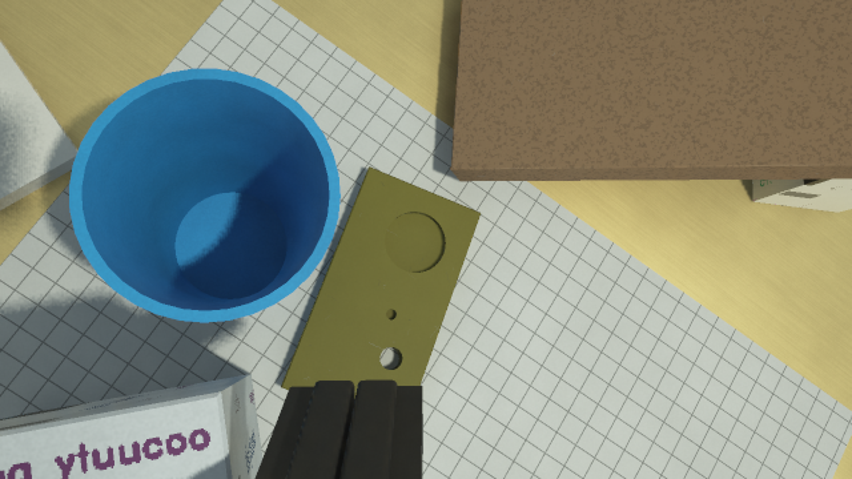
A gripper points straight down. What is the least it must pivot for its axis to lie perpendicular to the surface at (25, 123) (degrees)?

0

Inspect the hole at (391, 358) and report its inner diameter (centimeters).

0.9

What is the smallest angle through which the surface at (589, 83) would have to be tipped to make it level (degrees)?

27

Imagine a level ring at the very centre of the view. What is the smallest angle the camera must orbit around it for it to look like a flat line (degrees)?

75

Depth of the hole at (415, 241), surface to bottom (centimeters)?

0.3

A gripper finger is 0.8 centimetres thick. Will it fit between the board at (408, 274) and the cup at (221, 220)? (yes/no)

Yes

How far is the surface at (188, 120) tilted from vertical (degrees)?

6

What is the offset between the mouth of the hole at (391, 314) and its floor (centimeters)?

0.3

